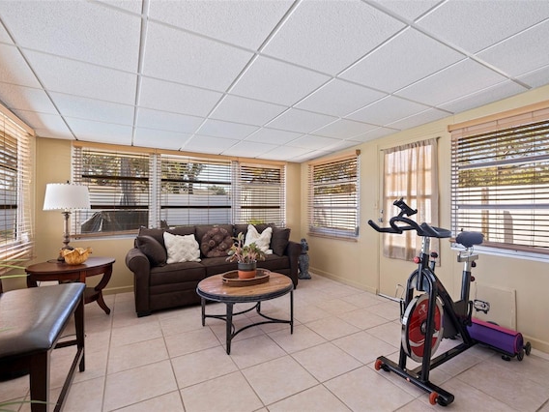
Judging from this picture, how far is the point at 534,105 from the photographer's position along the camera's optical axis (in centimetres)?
242

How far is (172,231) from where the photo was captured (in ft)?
14.0

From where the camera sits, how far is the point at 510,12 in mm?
1485

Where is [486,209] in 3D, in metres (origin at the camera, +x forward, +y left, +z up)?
(2.79, -2.22, -0.04)

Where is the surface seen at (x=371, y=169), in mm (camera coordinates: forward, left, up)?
(4197, -1507, 560)

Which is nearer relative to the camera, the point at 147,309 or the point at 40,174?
the point at 147,309

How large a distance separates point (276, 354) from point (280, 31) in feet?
8.20

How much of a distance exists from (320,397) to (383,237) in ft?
8.46

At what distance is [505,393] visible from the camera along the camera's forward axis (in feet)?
6.16

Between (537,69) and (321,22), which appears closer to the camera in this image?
(321,22)

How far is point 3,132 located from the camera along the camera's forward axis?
9.81 ft

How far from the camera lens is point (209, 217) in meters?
5.12

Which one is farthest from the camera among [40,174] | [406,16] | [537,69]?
[40,174]

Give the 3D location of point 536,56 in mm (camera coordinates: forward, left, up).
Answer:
(1912, -1896, 1078)

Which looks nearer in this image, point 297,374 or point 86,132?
point 297,374

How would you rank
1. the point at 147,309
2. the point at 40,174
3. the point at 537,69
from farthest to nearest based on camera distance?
1. the point at 40,174
2. the point at 147,309
3. the point at 537,69

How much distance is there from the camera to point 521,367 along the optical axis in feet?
7.14

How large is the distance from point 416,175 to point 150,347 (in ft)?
11.7

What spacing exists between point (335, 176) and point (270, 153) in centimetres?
127

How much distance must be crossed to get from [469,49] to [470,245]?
163 cm

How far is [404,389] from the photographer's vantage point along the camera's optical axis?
6.41 feet

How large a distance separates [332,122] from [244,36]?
182 cm

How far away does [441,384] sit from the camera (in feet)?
6.56
